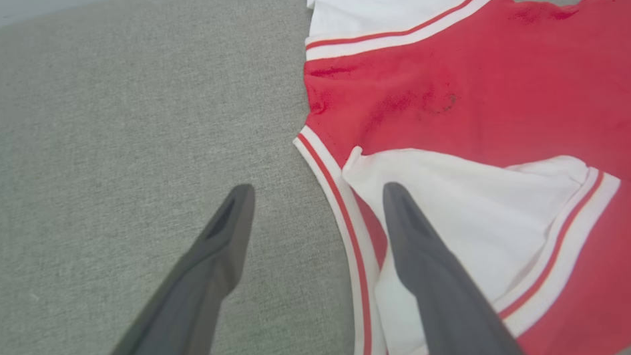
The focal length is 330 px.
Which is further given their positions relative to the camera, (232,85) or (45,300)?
(232,85)

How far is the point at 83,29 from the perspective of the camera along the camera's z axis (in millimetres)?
288

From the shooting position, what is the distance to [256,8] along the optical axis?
0.282 m

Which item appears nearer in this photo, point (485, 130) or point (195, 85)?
point (485, 130)

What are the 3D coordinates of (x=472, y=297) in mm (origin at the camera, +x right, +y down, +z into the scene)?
(33, 25, 67)

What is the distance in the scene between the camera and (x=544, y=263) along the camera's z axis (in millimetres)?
162

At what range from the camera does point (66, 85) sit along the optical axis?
253 millimetres

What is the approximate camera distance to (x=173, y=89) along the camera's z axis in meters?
0.241

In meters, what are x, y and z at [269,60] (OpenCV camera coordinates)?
(-0.035, -0.089, 0.249)

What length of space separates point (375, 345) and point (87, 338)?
149 mm

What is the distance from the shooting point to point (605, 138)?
0.204 m

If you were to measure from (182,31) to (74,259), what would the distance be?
7.44 inches

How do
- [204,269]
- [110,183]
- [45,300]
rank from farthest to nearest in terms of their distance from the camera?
[110,183]
[45,300]
[204,269]

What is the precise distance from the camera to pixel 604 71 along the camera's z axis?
229 millimetres

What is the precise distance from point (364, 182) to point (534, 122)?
5.05 inches

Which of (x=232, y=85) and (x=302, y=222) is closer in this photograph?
(x=302, y=222)

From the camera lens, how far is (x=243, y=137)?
21.8cm

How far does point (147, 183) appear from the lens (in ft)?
0.684

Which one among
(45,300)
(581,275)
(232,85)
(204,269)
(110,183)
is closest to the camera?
(204,269)

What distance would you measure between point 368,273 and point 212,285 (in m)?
0.118

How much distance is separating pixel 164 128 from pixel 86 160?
53 millimetres

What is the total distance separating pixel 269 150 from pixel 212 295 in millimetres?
144

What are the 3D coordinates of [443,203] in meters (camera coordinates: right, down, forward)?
(0.069, 0.014, 0.173)
